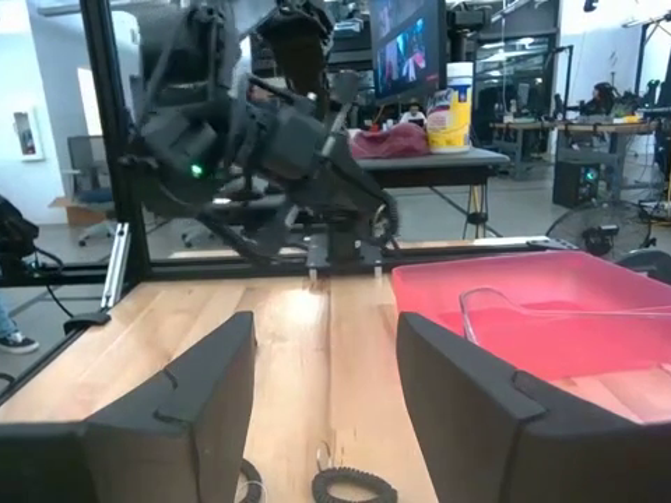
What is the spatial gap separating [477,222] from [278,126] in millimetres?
1178

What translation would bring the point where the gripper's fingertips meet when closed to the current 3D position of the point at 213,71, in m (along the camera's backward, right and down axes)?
(-0.238, -0.095, -0.161)

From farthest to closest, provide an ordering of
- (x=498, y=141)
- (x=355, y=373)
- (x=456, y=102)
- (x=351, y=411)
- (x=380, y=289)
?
(x=498, y=141)
(x=456, y=102)
(x=380, y=289)
(x=355, y=373)
(x=351, y=411)

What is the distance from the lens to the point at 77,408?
415 millimetres

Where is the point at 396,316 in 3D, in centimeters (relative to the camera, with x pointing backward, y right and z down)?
(-60.2, 7.7, 8.5)

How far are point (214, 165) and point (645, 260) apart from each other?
612mm

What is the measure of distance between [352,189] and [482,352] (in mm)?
333

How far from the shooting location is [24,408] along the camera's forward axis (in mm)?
416

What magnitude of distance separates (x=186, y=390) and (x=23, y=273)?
35.32 inches

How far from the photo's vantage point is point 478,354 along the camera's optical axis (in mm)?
85

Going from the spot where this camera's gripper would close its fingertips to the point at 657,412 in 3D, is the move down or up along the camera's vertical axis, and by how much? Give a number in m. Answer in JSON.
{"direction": "down", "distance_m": 0.117}

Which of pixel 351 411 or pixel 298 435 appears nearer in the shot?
pixel 298 435

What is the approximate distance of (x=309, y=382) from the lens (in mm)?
457

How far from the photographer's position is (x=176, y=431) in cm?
5.3

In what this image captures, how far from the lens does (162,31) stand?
0.350 metres

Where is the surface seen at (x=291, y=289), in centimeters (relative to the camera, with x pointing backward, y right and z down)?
(-70.8, -7.1, 6.0)

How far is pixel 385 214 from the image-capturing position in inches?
17.30

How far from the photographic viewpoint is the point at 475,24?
130.1 centimetres

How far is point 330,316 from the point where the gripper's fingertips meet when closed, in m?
0.502

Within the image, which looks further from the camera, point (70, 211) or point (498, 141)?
point (498, 141)

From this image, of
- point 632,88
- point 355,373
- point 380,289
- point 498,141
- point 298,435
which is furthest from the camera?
point 498,141

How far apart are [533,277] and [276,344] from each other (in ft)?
1.156

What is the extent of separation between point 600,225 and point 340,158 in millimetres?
2867

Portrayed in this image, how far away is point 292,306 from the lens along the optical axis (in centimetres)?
64.2

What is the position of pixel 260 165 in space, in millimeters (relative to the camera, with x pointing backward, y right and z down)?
(-371, -63, -71)

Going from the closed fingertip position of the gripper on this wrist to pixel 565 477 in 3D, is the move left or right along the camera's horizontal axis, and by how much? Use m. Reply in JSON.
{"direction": "right", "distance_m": 0.028}
